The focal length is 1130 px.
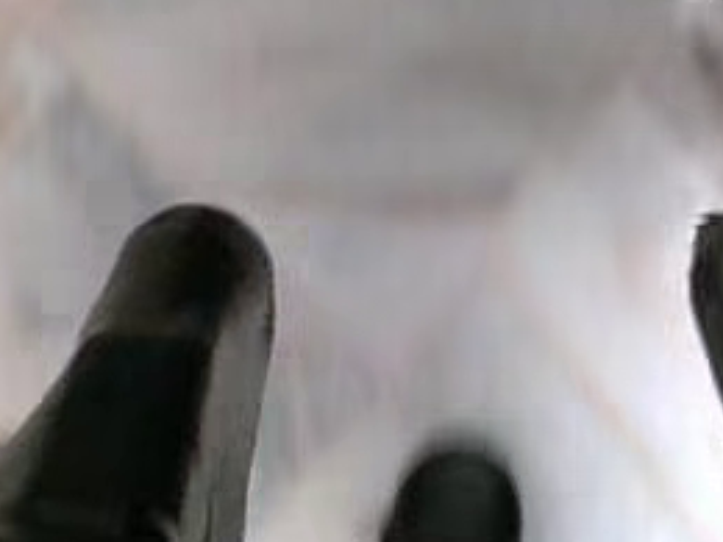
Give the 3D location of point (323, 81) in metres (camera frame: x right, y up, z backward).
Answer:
(-0.022, 0.112, -0.653)

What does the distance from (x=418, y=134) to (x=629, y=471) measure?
217 mm

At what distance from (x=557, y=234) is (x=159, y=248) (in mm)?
552

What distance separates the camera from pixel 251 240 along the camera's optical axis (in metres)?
0.10

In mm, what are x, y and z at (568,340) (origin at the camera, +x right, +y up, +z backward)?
(113, -37, -625)

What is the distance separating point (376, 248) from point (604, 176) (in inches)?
5.27

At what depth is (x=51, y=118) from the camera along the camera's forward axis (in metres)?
0.68

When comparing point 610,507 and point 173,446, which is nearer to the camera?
point 173,446

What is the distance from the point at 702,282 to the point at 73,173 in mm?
605

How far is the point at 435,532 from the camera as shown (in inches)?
23.72

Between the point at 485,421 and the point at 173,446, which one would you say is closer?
the point at 173,446

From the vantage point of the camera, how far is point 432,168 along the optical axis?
64.1 cm

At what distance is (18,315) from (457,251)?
266 millimetres

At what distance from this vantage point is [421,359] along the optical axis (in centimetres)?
63.5

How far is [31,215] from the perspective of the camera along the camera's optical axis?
0.68 metres

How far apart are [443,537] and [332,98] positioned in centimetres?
25.2

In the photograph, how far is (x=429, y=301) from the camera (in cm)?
63.6

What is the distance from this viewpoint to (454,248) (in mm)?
637

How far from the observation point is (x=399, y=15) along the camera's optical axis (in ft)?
2.13

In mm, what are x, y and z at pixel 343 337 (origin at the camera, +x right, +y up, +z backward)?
(-11, -37, -642)
